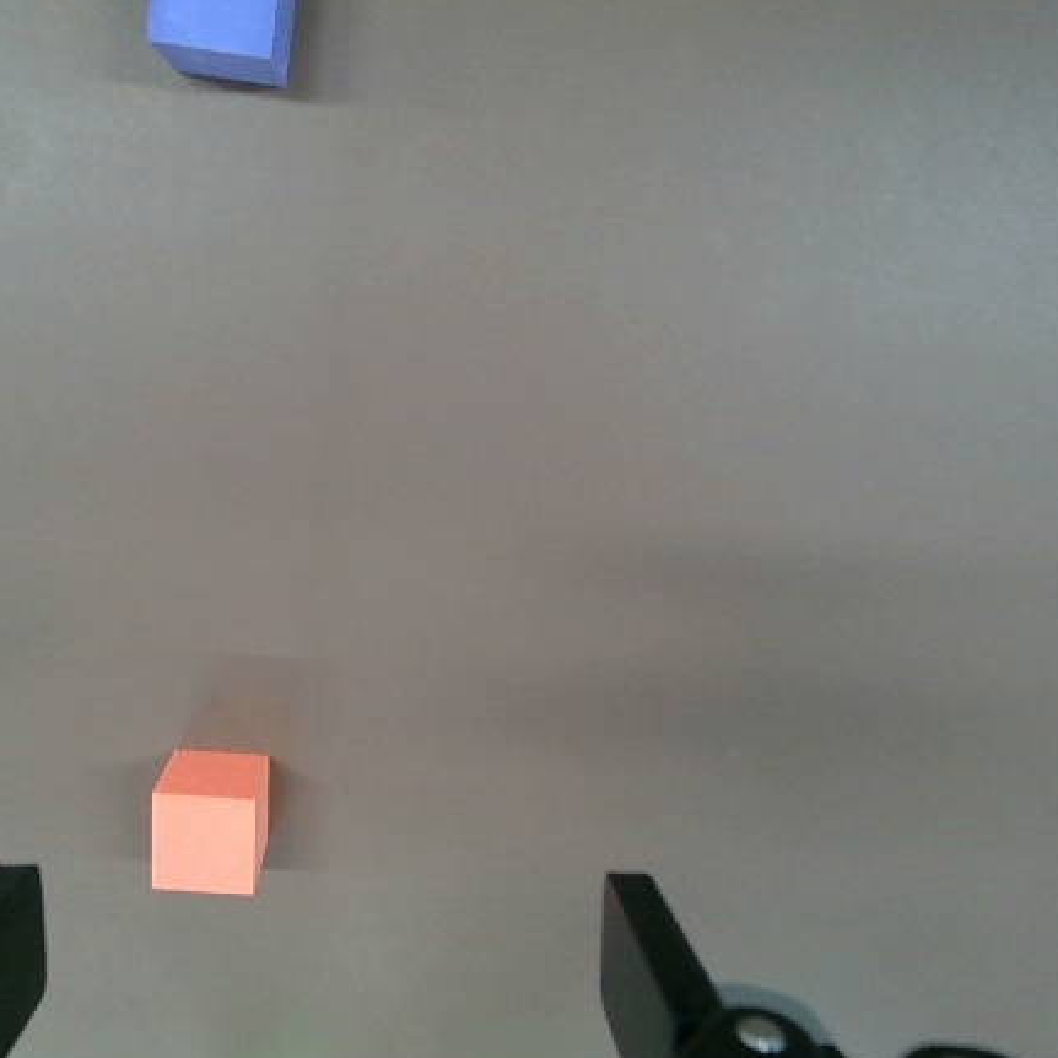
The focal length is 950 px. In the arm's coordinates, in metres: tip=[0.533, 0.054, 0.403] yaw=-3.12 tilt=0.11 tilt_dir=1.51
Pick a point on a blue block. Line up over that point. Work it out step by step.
Blue block: at (222, 6)
Spot straight below the gripper: (374, 493)
Error right in the image ≈ -0.066 m
Error up in the image ≈ 0.243 m
Image right, in the arm's axes = (cos(yaw), sin(yaw)) = (cos(-3.12), sin(-3.12)) = (-1.000, -0.022)
Image up, in the arm's axes = (-sin(yaw), cos(yaw)) = (0.022, -1.000)
Move = error right × image right + error up × image up = -0.066 × (-1.000, -0.022) + 0.243 × (0.022, -1.000) = (0.071, -0.242) m
Target = tip + move = (0.533, 0.054) + (0.071, -0.242) = (0.604, -0.188) m
Distance to move = √(0.071² + (-0.242)²) = 0.252 m
Lined up before the move (within 0.02 m)? 0.252 ≥ 0.02, so no
